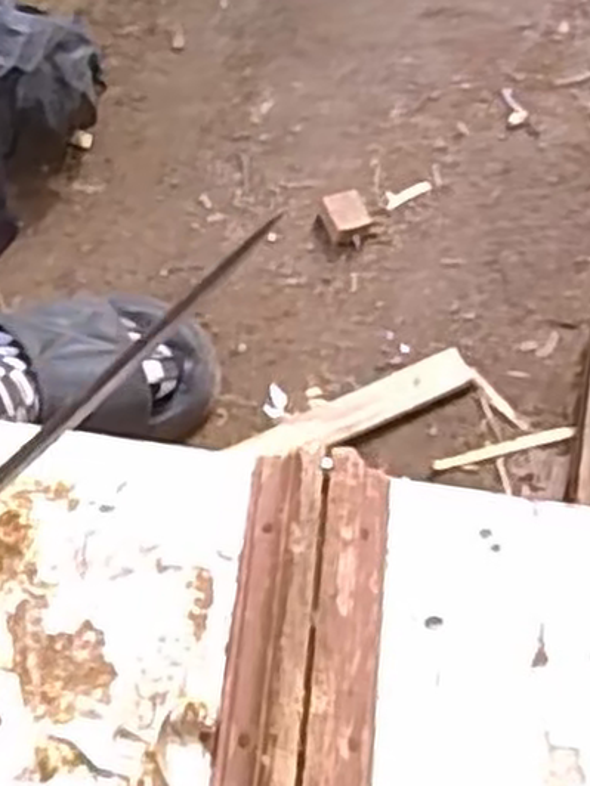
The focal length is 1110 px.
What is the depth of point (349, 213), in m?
0.88
